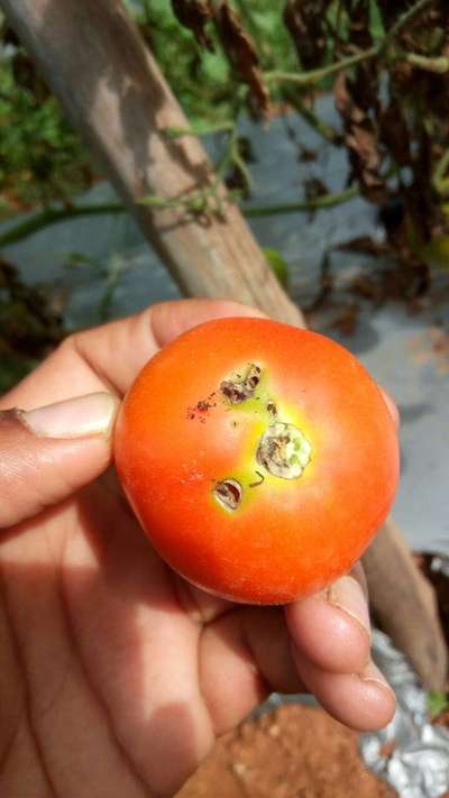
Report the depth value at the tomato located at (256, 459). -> Roughly 23.5 cm
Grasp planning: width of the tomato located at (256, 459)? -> Roughly 6.2 cm
